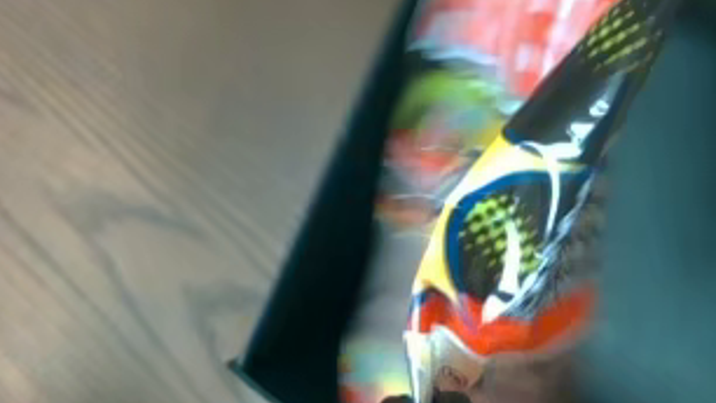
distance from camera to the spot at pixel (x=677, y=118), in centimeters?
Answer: Close to 26.8 cm.
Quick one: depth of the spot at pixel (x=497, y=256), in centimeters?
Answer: It's about 10.6 cm away.
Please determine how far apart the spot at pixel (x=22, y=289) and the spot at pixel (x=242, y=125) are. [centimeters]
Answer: Best guess: 19.3 cm.
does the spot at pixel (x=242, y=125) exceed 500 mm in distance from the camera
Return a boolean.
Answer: false
